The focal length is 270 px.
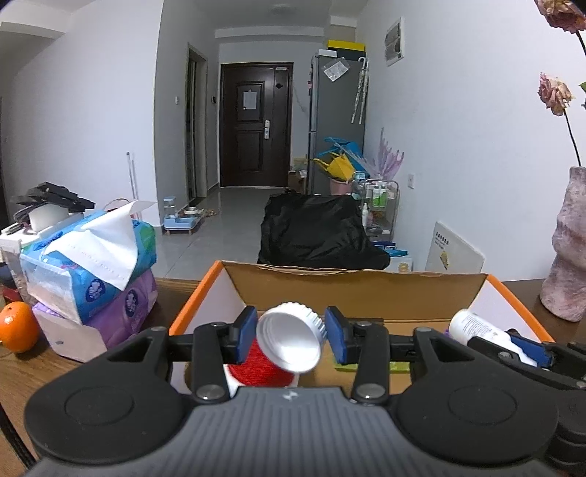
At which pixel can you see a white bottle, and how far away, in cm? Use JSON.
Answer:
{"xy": [480, 328], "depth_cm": 17.2}

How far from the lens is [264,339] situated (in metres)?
0.156

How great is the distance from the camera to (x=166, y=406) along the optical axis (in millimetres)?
50

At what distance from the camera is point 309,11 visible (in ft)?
9.002

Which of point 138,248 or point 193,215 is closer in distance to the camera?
point 138,248

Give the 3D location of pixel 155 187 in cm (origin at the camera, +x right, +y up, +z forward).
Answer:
(-129.7, 54.5, 234.6)

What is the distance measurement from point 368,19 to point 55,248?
323.3cm

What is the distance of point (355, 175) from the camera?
210.3 centimetres

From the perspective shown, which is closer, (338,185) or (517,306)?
(517,306)

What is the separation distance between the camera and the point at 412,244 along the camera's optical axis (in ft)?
5.191

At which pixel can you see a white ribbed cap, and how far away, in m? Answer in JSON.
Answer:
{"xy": [289, 337], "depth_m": 0.154}

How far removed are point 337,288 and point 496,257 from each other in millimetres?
873

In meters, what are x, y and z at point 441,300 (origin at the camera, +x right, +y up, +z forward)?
(0.186, -0.070, 0.301)

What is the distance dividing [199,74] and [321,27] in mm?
2029

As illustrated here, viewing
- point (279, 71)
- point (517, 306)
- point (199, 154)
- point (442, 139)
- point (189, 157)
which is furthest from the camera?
point (279, 71)

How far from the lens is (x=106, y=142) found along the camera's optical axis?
2.106 meters

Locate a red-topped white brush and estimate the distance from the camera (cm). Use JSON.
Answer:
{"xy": [262, 368], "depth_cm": 17.8}

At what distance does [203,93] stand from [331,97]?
78.20 inches

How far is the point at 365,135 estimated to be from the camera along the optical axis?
261.2cm

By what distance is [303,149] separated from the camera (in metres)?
4.424

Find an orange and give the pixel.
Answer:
[18,326]
